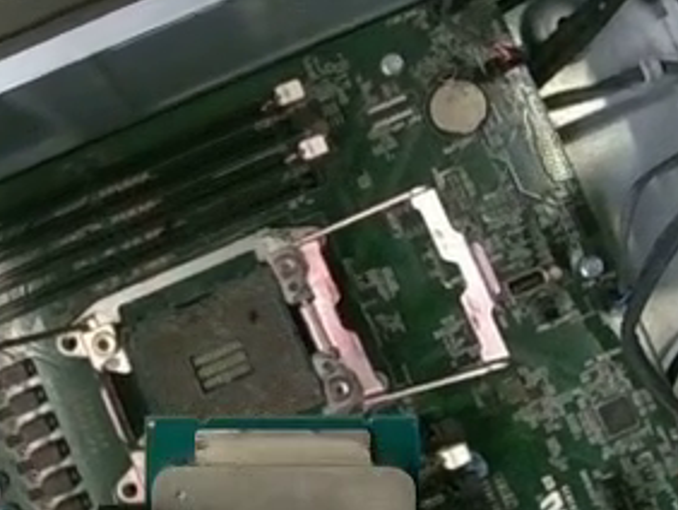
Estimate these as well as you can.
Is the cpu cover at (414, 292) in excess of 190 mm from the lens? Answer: Yes.
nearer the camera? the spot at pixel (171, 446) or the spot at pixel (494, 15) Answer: spot at pixel (171, 446)
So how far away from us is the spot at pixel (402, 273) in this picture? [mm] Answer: 346
